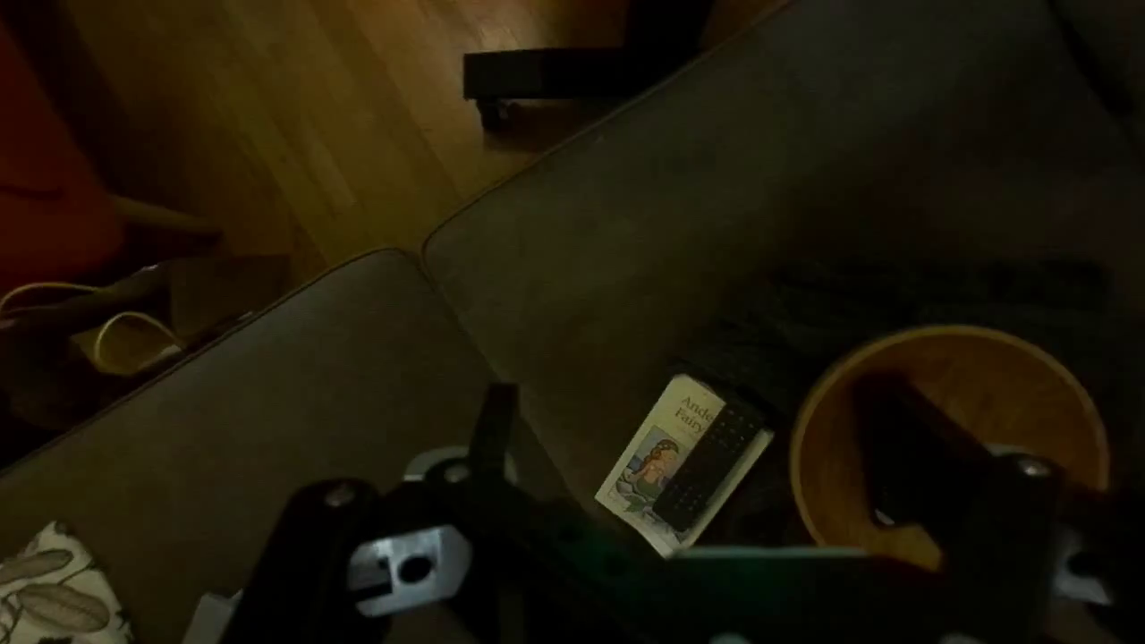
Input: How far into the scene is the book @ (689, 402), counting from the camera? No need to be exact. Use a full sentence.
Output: The image puts the book @ (689, 402) at a depth of 74 centimetres.
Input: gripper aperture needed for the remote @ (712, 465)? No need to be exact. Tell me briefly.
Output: For the remote @ (712, 465), the width is 5 centimetres.
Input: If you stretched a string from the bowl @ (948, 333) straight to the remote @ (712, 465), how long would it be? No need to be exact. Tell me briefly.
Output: Straight-line distance, the bowl @ (948, 333) to the remote @ (712, 465): 27 centimetres.
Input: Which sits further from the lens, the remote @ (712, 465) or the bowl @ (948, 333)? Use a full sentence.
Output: When the bowl @ (948, 333) and the remote @ (712, 465) are compared by camera distance, the farther is the remote.
